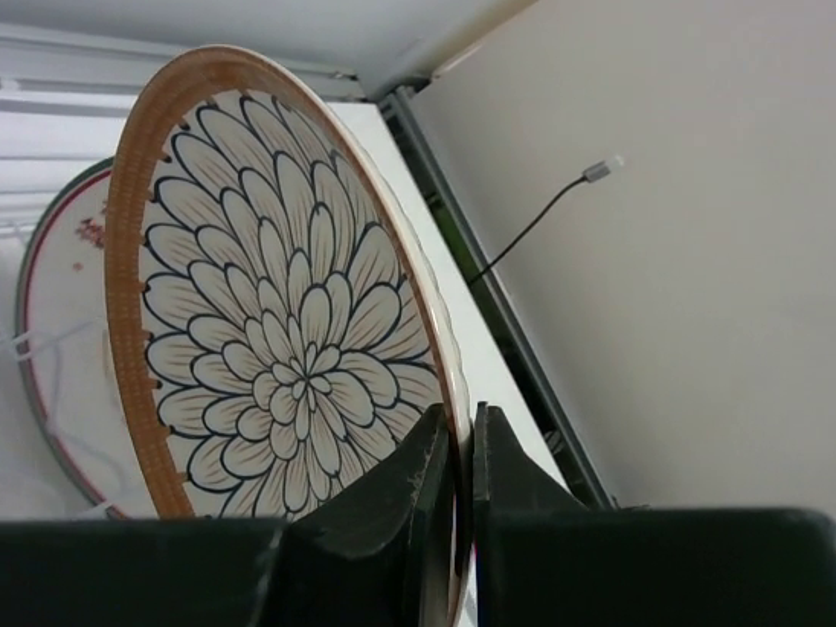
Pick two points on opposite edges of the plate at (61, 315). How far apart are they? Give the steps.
Physical size ≈ 16.5 cm
Edge pixels: (58, 194), (94, 502)
Apparent size = sqrt((94 - 58)^2 + (502 - 194)^2) = 310 px
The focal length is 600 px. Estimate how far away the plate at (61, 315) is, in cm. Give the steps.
Depth = focal length * physical size / apparent size = 600 * 16.5 / 310 = 31.9 cm
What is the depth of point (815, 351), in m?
0.792
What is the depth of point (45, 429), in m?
0.318
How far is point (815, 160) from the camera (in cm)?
72.5
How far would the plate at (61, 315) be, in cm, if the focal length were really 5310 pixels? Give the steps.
Depth = focal length * physical size / apparent size = 5310 * 16.5 / 310 = 282.6 cm
